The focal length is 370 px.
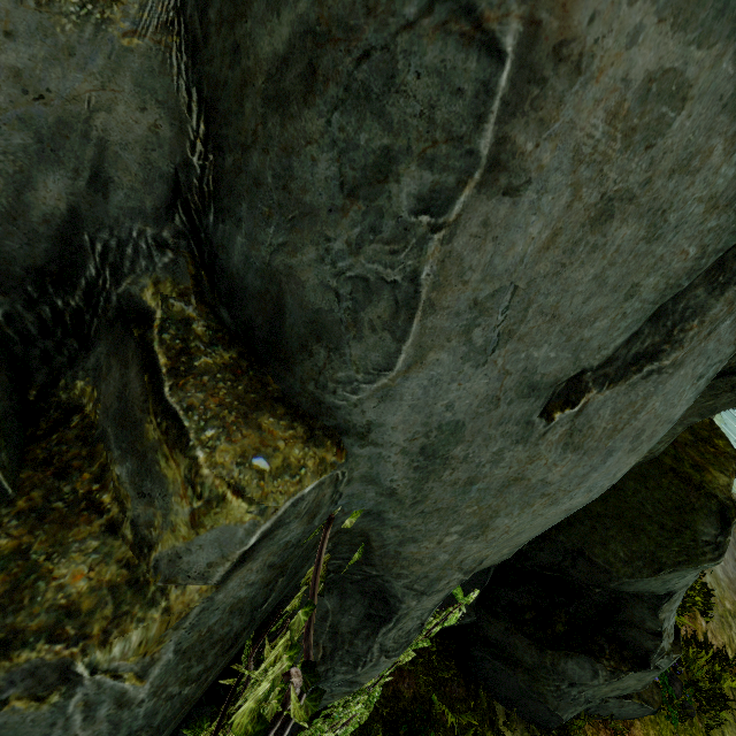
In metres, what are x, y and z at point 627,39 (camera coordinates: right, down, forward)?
(0.62, -0.79, 0.88)

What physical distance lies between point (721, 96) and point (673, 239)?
469 millimetres

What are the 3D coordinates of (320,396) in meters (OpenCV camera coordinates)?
(-0.19, 0.11, 1.46)

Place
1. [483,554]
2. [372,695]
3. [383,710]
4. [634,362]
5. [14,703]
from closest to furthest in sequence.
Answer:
1. [14,703]
2. [634,362]
3. [483,554]
4. [372,695]
5. [383,710]

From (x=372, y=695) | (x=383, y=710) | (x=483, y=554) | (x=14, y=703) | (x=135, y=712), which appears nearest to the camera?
(x=14, y=703)

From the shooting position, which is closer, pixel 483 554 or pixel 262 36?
pixel 262 36

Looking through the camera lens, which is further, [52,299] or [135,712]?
[52,299]

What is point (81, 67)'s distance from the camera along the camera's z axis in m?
1.17

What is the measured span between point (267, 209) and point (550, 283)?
1.03 metres

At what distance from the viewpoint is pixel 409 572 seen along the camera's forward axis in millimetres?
2414

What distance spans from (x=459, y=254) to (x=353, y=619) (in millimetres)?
2849

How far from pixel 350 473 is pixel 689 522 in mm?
4026

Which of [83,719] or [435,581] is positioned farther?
[435,581]

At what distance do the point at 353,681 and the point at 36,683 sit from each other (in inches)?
116

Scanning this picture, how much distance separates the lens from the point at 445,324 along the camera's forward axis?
4.08 feet

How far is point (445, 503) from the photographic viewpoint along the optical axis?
196 centimetres

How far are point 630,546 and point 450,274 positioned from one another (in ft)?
13.4

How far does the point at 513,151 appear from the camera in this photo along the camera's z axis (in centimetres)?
97

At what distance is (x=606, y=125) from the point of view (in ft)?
3.27

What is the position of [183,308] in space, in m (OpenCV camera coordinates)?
(-0.72, -0.23, 1.44)

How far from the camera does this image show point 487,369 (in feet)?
4.82

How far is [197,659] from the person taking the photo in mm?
1248

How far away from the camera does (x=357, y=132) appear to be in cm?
105
